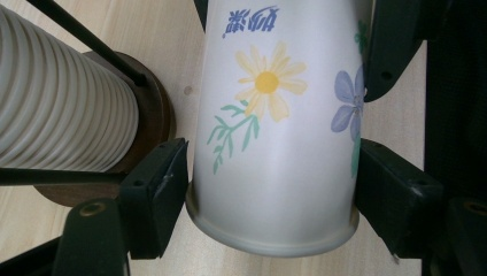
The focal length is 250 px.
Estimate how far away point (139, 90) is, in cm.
16.3
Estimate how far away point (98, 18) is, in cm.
19.5
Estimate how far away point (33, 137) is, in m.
0.098
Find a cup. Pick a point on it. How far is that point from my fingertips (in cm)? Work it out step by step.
Where the fingertips would meet: pixel (264, 154), depth ≈ 11.4 cm
Cup: pixel (269, 198), depth ≈ 6.2 cm
Ahead = object depth − fingertip depth = 6.2 − 11.4 = -5.2 cm
Right of the fingertips ≈ -0.3 cm
Down from the fingertips ≈ 0.7 cm
Straight-line distance = √(ahead² + right² + down²) = √((-5.2)² + (-0.3)² + 0.7²) = 5.3 cm
